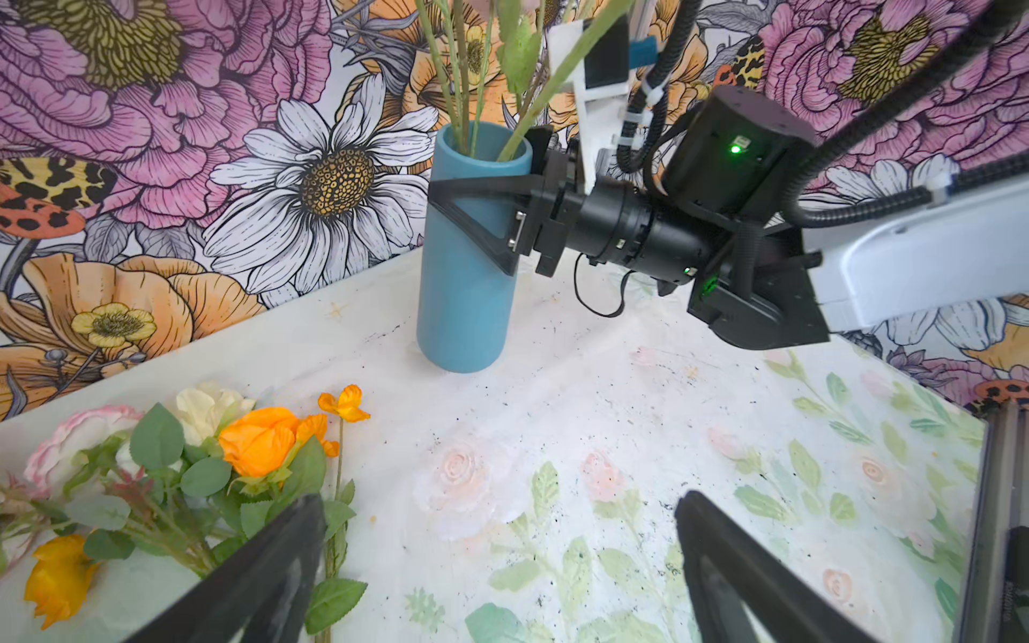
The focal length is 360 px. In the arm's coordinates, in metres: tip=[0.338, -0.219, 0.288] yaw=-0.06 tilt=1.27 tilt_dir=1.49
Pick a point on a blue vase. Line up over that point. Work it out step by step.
Blue vase: at (462, 290)
Where the gripper would land: below the picture
Gap right in the picture ≈ -0.022 m
Gap up in the picture ≈ 0.198 m
Picture right, in the arm's axes = (cos(yaw), sin(yaw)) = (cos(-0.06), sin(-0.06)) = (0.998, -0.060)
Picture up, in the arm's axes = (-sin(yaw), cos(yaw)) = (0.060, 0.998)
Move = gap right · picture right + gap up · picture up = -0.022 · (0.998, -0.060) + 0.198 · (0.060, 0.998) = (-0.010, 0.199) m
New position = tip + move = (0.338, -0.219) + (-0.010, 0.199) = (0.328, -0.020) m
Distance to move = √((-0.010)² + 0.199²) = 0.199 m
Lined up to begin with (within 0.02 m)? 0.199 ≥ 0.02, so no
